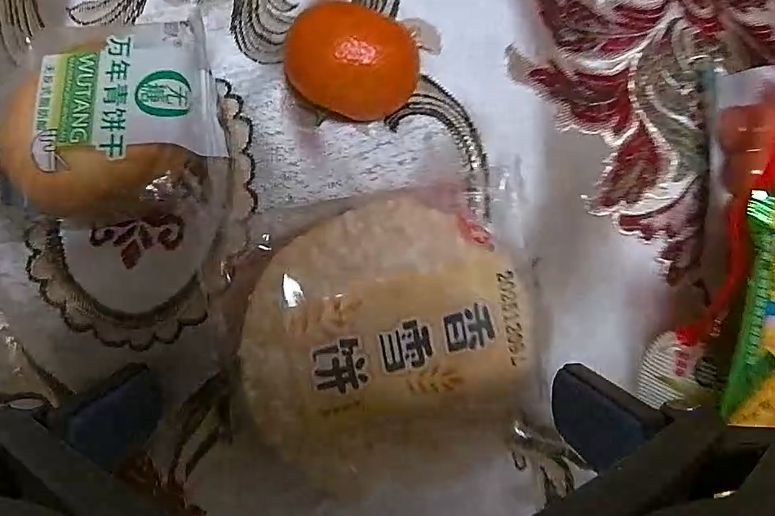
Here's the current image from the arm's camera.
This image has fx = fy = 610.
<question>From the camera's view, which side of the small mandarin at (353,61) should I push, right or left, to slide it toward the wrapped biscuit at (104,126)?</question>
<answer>right</answer>
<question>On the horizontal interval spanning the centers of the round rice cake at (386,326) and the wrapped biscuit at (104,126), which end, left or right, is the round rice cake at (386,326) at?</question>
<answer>right</answer>
